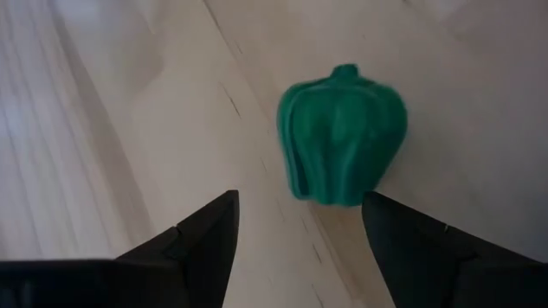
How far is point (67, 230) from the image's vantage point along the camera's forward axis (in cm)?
24.6

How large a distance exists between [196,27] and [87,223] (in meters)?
0.183

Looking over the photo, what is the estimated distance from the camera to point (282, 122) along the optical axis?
116 millimetres

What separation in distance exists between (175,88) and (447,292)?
187mm

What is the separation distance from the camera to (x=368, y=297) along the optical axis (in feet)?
0.426

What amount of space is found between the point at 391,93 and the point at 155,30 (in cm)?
17.9

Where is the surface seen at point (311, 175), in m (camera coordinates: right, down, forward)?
(0.015, 0.009, 0.113)

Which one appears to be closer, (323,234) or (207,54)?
(323,234)

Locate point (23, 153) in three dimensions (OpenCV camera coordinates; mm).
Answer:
(-259, 0, 289)

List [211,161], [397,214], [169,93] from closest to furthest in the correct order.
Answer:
[397,214] → [211,161] → [169,93]

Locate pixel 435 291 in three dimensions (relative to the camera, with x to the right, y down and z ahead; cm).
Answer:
(3.9, 3.3, 6.6)

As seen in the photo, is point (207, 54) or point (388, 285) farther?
point (207, 54)

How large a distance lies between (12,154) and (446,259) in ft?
1.312

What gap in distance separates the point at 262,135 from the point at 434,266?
11.2cm

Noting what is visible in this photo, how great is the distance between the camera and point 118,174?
0.714 ft

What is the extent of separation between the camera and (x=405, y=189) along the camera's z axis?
0.411 feet

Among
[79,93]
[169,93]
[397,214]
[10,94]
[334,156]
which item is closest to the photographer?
[397,214]

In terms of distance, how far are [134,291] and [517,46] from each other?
149 millimetres

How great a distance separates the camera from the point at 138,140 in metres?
0.209

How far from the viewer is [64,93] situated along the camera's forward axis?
259 mm

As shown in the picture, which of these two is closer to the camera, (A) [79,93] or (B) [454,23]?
(B) [454,23]

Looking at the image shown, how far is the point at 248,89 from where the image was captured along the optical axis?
167 millimetres

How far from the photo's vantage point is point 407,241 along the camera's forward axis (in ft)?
0.252
